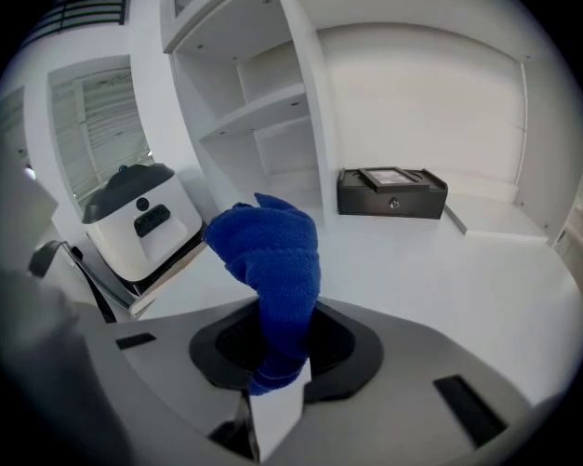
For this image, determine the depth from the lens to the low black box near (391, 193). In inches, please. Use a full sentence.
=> From where the picture was taken, the low black box near (391, 193) is about 9.5 in away.
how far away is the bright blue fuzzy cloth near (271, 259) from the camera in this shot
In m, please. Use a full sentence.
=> In camera coordinates, the bright blue fuzzy cloth near (271, 259) has a depth of 0.081 m.
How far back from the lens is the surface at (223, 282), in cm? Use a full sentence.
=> In this image, the depth of the surface at (223, 282) is roughly 24.5 cm.
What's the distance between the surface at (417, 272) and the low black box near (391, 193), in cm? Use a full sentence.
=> A string stretched from the surface at (417, 272) to the low black box near (391, 193) would measure 15.7 cm.
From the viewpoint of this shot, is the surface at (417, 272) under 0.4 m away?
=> yes
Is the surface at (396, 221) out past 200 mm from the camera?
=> yes
